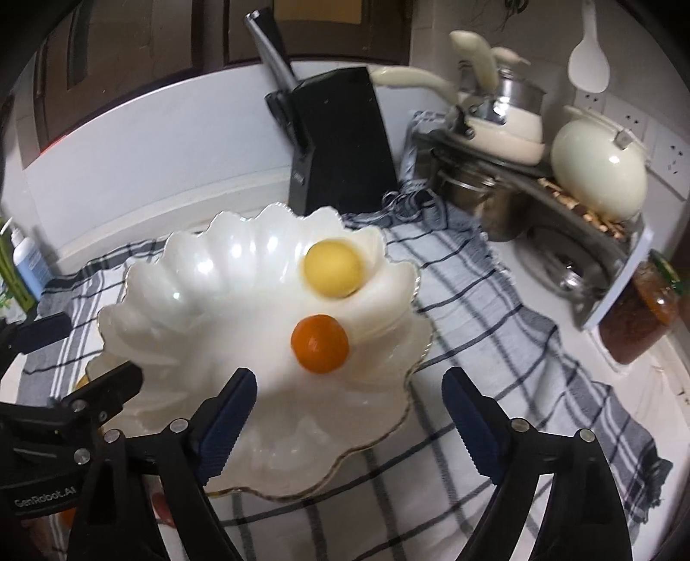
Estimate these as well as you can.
Does the small orange at (x=319, y=343) fail to be nearer the camera than the black knife block at (x=343, y=168)?
A) yes
B) no
-> B
If a sensor reports each object's distance from the lens in meters, which reading would be higher, the black knife block at (x=343, y=168) or the small orange at (x=319, y=343)?
A) the small orange
B) the black knife block
-> B
